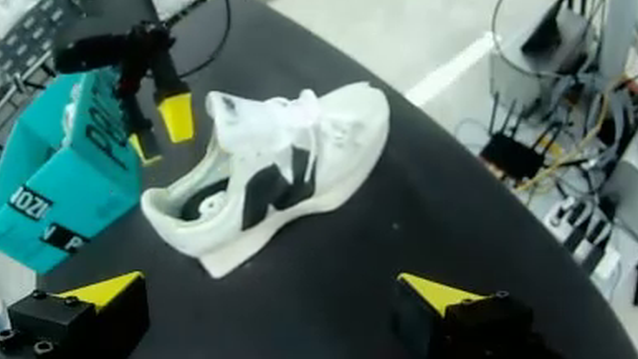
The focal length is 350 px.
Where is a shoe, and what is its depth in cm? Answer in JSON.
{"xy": [283, 161], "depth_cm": 33.7}
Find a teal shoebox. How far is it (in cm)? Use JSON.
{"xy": [60, 191], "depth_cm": 45.2}
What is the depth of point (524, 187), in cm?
82.6
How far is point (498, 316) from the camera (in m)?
0.062
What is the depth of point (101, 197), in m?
0.491
